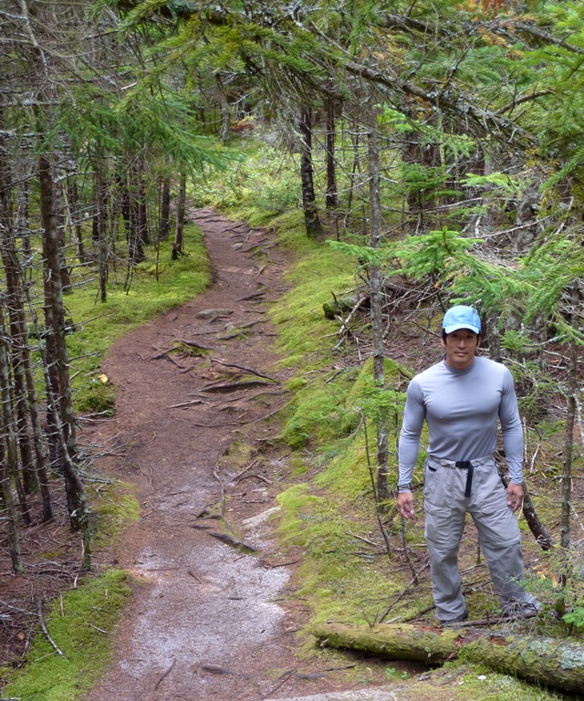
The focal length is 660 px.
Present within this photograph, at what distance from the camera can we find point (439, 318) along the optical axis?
1234 cm

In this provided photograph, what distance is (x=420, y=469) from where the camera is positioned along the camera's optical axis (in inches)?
295

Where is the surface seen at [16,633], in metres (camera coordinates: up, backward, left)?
(-2.84, -6.61, 2.76)

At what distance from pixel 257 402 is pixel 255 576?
5.64 meters

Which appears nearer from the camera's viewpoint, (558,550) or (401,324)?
(558,550)

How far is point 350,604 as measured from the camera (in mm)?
6199

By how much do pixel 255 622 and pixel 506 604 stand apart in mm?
2892

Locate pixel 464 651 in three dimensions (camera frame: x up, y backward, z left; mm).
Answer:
(-2001, -4383, -1145)

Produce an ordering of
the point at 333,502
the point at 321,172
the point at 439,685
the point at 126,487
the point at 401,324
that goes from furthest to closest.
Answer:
the point at 321,172 > the point at 401,324 > the point at 126,487 > the point at 333,502 > the point at 439,685

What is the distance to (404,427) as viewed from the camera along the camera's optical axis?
480cm

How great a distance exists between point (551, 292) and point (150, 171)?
8176 millimetres

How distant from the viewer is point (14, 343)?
27.3 feet

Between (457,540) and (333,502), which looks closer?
(457,540)

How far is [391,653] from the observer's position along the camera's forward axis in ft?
16.0

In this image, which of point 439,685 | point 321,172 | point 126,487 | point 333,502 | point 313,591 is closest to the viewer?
point 439,685

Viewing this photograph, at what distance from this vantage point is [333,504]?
28.0 feet

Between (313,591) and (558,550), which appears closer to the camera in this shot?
(558,550)

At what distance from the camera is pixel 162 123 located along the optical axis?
5527mm

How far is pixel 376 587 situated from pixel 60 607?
336cm

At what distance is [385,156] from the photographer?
459 inches

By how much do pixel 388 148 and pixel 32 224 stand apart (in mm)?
11676

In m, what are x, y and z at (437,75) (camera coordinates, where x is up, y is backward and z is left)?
(2.61, -6.26, -1.38)

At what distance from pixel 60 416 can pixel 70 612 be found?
307cm
